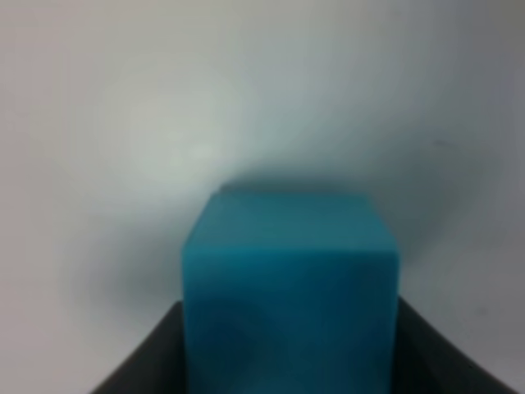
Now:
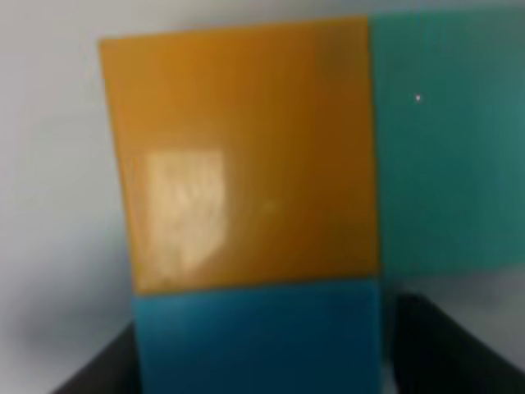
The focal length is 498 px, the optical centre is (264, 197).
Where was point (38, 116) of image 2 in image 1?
out of view
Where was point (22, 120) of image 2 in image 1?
out of view
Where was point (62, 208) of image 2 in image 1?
out of view
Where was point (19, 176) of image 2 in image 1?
out of view
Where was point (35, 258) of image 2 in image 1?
out of view
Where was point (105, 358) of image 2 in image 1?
on the gripper
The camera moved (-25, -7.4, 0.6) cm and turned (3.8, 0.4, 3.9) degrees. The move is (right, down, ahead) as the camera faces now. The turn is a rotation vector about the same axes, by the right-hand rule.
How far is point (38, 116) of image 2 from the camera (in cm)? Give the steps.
Match in image 1: out of view, so can't triangulate
Depth ≈ 11.9 cm
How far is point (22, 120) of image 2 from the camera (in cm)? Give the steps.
Match in image 1: out of view, so can't triangulate
Depth ≈ 11.9 cm
